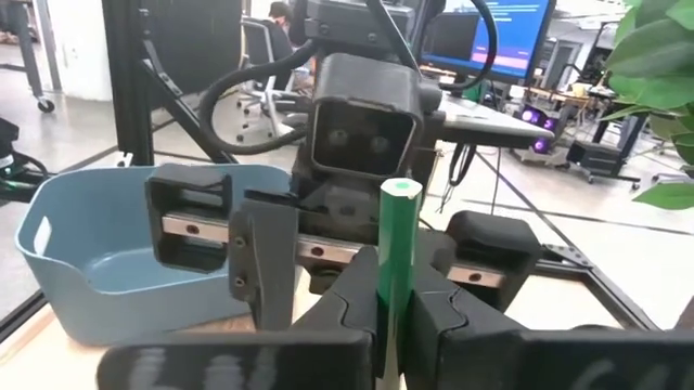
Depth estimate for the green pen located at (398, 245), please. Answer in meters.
0.07 m

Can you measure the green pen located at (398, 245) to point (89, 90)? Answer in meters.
4.60 m

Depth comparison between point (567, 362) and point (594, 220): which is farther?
point (594, 220)

